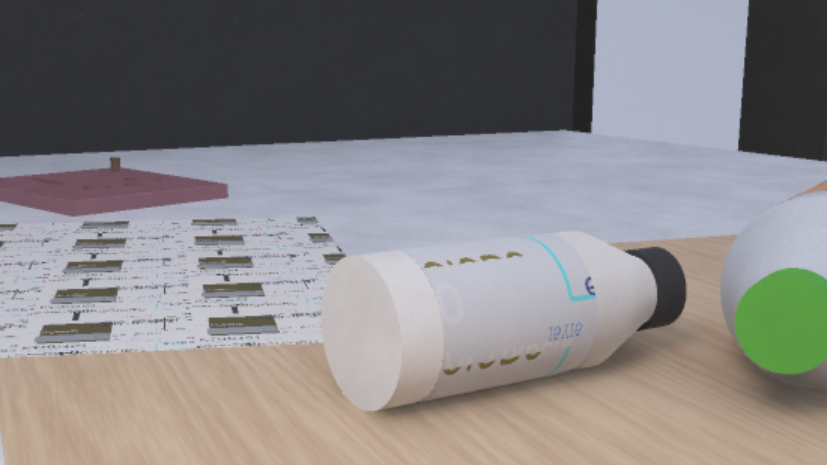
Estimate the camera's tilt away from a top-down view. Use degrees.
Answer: 80
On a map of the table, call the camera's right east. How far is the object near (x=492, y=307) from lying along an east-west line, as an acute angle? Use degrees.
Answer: 33
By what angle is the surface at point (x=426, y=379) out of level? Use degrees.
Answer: 62
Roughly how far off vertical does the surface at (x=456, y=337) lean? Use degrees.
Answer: 3
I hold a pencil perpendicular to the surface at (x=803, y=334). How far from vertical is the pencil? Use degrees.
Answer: 90
